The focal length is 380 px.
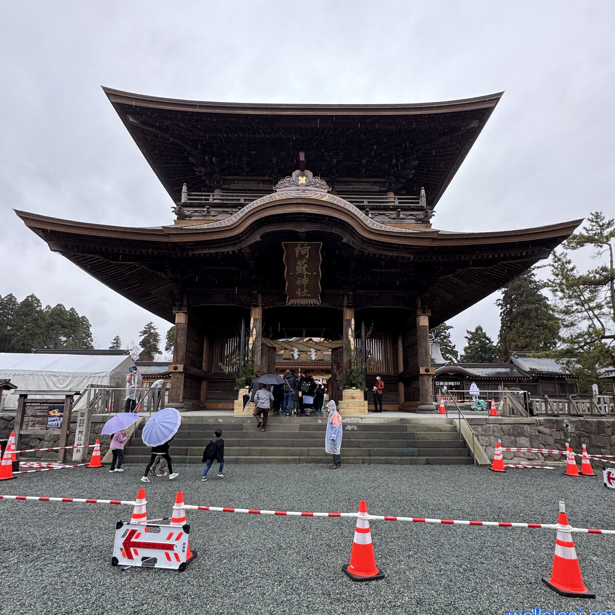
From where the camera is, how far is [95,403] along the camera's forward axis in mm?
9900

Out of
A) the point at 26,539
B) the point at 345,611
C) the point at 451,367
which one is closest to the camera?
the point at 345,611

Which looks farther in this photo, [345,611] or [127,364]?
[127,364]

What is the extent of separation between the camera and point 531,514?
551 cm

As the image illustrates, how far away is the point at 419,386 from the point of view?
41.9 feet

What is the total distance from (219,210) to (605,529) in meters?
12.7

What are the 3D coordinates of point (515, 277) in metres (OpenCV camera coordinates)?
(6.89, -1.00, 12.88)

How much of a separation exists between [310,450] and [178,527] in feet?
19.3

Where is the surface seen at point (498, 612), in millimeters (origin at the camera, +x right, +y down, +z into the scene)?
(1488, 2379, 3075)

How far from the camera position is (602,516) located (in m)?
5.63

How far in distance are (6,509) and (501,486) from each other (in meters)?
8.13

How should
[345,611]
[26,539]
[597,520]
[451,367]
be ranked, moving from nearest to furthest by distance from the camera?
[345,611]
[26,539]
[597,520]
[451,367]

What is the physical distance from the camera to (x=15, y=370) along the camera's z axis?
19931 mm

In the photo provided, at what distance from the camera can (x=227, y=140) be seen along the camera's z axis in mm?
13889

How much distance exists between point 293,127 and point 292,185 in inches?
116

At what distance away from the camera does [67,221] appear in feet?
35.3

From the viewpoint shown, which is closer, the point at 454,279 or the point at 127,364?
the point at 454,279

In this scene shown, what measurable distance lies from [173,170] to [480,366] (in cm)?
2659

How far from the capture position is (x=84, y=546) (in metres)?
4.21

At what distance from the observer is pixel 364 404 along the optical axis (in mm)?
11513

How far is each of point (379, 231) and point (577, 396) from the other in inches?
735

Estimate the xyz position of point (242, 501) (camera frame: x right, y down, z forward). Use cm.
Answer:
(-98, 291, 580)

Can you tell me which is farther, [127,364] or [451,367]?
[451,367]
